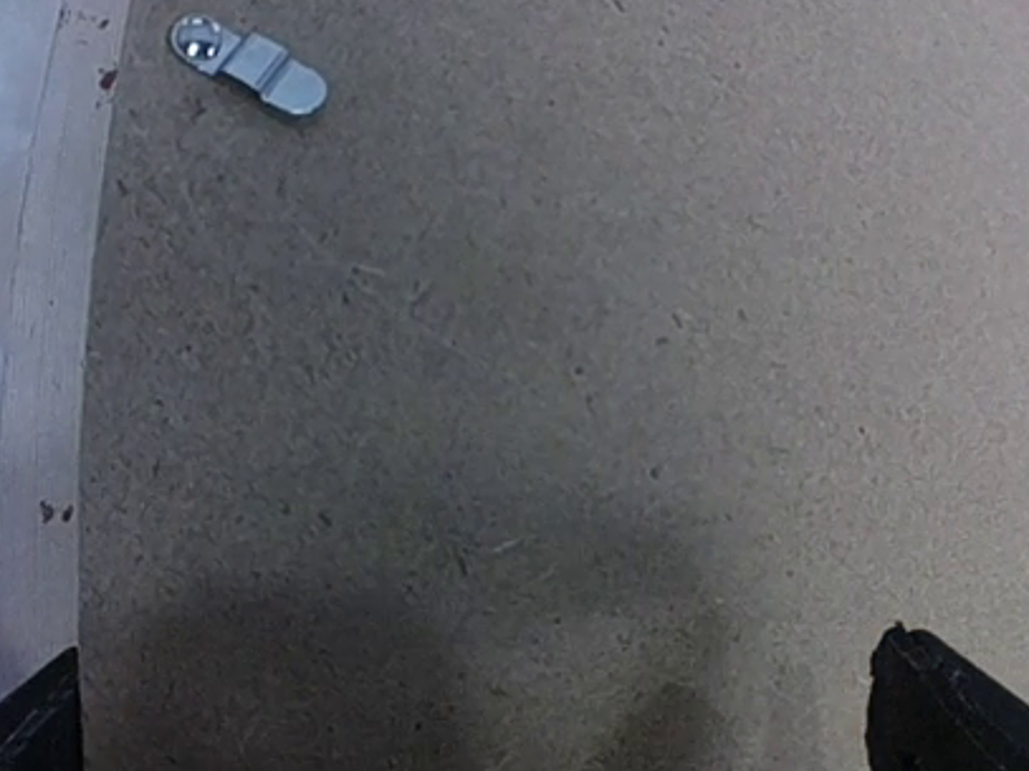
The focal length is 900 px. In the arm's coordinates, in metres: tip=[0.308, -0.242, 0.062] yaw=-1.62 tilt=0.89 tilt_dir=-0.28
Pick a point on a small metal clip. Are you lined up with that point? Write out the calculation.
Small metal clip: at (289, 87)
Spot straight below the gripper: (473, 694)
Gap right in the image ~ -0.027 m
Gap up in the image ~ 0.084 m
Image right, in the arm's axes = (cos(yaw), sin(yaw)) = (cos(-1.62), sin(-1.62)) = (-0.049, -0.999)
Image up, in the arm's axes = (-sin(yaw), cos(yaw)) = (0.999, -0.049)
Move = gap right * image right + gap up * image up = -0.027 * (-0.049, -0.999) + 0.084 * (0.999, -0.049) = (0.085, 0.023) m
Goal = tip + move = (0.308, -0.242) + (0.085, 0.023) = (0.393, -0.219) m
Length of the move = sqrt(0.085**2 + 0.023**2) = 0.088 m
Lined up (within 0.02 m)? 0.088 >= 0.02, so no
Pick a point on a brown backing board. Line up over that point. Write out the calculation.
Brown backing board: at (704, 309)
Spot straight below the gripper: (473, 694)
Gap right in the image ~ 0.041 m
Gap up in the image ~ 0.057 m
Image right, in the arm's axes = (cos(yaw), sin(yaw)) = (cos(-1.62), sin(-1.62)) = (-0.049, -0.999)
Image up, in the arm's axes = (-sin(yaw), cos(yaw)) = (0.999, -0.049)
Move = gap right * image right + gap up * image up = 0.041 * (-0.049, -0.999) + 0.057 * (0.999, -0.049) = (0.055, -0.044) m
Goal = tip + move = (0.308, -0.242) + (0.055, -0.044) = (0.363, -0.286) m
Length of the move = sqrt(0.055**2 + (-0.044)**2) = 0.070 m
Lined up before the move (within 0.02 m)? 0.070 >= 0.02, so no
